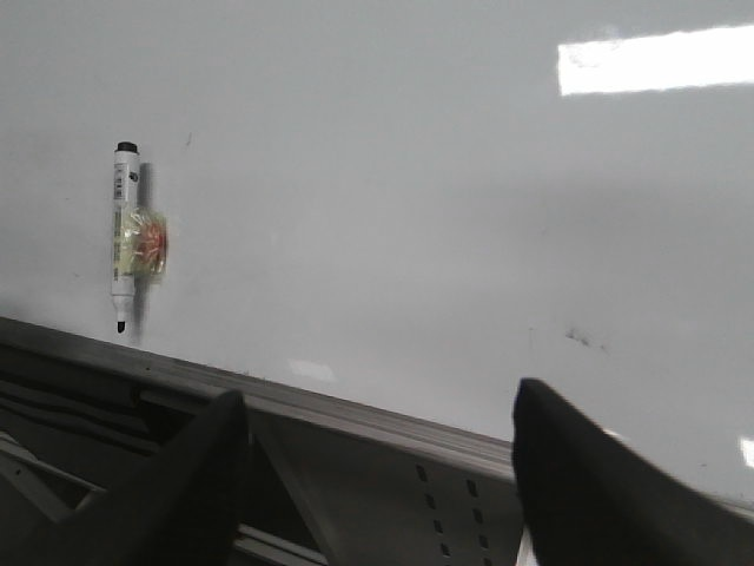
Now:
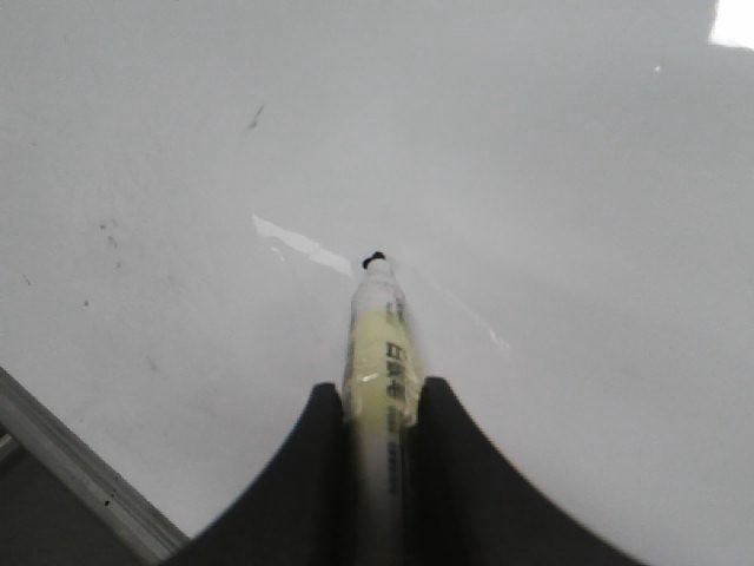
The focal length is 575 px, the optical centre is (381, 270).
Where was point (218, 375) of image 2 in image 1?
[193, 270]
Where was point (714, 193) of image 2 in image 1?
[380, 96]
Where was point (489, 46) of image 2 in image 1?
[282, 67]
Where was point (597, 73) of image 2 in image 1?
[327, 64]
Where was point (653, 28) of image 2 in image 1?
[342, 40]
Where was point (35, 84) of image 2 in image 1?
[55, 164]
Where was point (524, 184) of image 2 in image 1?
[311, 120]
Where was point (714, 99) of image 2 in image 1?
[370, 60]
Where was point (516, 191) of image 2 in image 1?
[308, 124]
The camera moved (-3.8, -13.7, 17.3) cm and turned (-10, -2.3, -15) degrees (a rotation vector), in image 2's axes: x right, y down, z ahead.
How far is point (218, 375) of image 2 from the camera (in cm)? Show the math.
Match in image 1: (193, 270)
Lens distortion: small
Corrected for the turn = (193, 270) rotated by (10, 2.3, 15) degrees = (234, 124)
Shift in y = 124 - 375 = -251 px
Pixels from centre = 124 - 270 = -146 px
Depth = (focal length * move down - pixels from centre * move ahead) / shift = (575 * (-13.7) - (-146) * 17.3) / (-251) = (-7877.5 - (-2525.8)) / (-251) = -5351.7 / (-251) = 21.3 cm
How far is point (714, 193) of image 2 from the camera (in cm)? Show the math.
Match in image 1: (380, 96)
Lens distortion: small
Corrected for the turn = (380, 96) rotated by (10, 2.3, 15) degrees = (466, -11)
Shift in x = 466 - 714 = -248 px
Pixels from centre = 466 - 381 = 85 px
Depth = (focal length * move right - pixels from centre * move ahead) / shift = (575 * (-3.8) - 85 * 17.3) / (-248) = (-2185 - 1470.5) / (-248) = -3655.5 / (-248) = 14.7 cm
